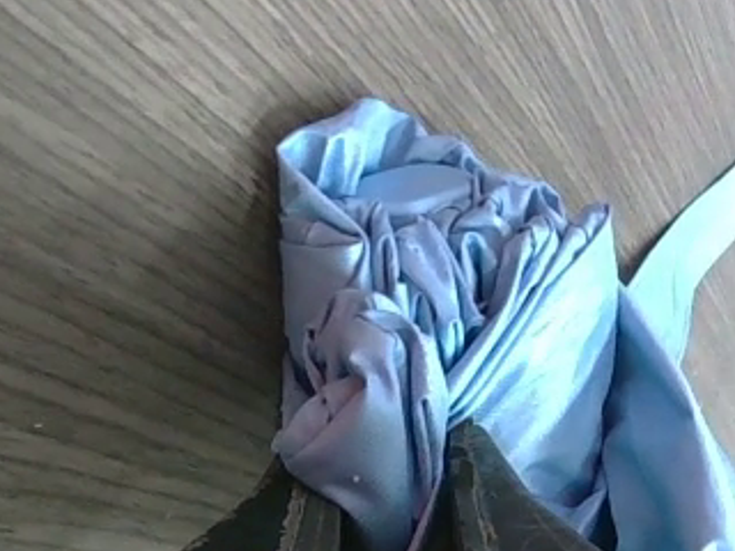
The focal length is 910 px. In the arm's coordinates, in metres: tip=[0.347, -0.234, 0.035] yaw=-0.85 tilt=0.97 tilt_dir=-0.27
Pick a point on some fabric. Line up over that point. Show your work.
Fabric: at (451, 301)
Spot straight below the gripper: (294, 413)
Gap right in the picture ≈ 0.005 m
Gap up in the picture ≈ 0.028 m
Picture right, in the arm's axes = (cos(yaw), sin(yaw)) = (cos(-0.85), sin(-0.85)) = (0.660, -0.751)
Picture up, in the arm's axes = (-sin(yaw), cos(yaw)) = (0.751, 0.660)
Move = gap right × picture right + gap up × picture up = 0.005 × (0.660, -0.751) + 0.028 × (0.751, 0.660) = (0.024, 0.015) m
Goal = tip + move = (0.347, -0.234) + (0.024, 0.015) = (0.371, -0.219) m
Length of the move = √(0.024² + 0.015²) = 0.028 m
Lined up before the move (within 0.02 m)? 0.028 ≥ 0.02, so no
